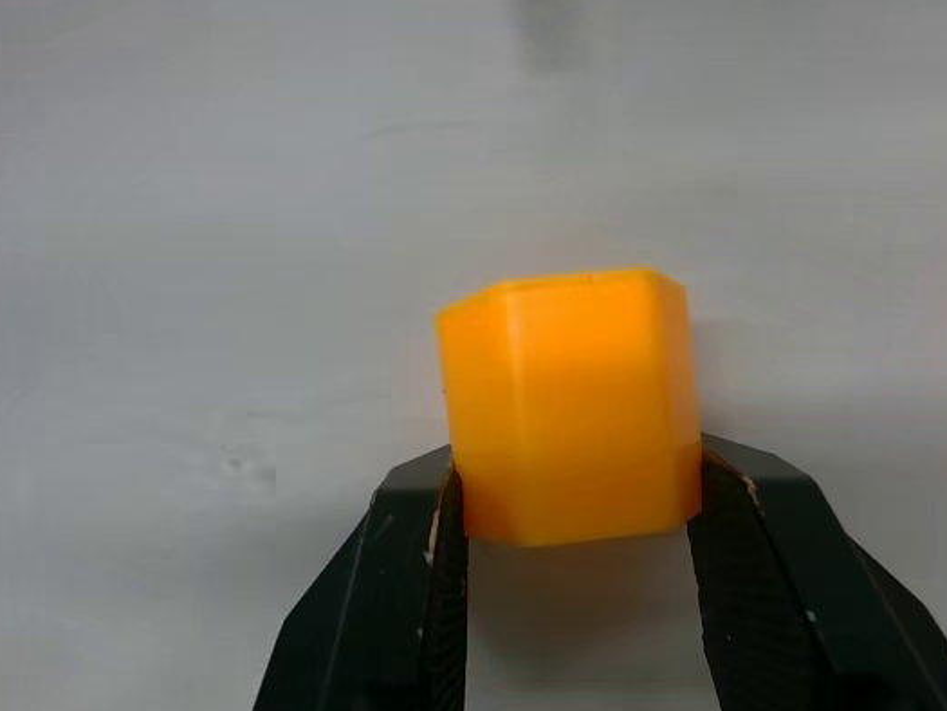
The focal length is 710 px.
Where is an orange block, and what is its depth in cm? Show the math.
Pixel: (569, 370)
Edge pixels: (557, 276), (586, 539)
Size in pixels = √((586 - 557)² + (539 - 276)²) = 265 px
Actual size ≈ 2.9 cm
Distance = focal length × actual size / size in pixels = 710 × 2.9 / 265 = 7.8 cm
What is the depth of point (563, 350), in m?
0.078
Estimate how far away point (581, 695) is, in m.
0.086
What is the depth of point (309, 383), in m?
0.103
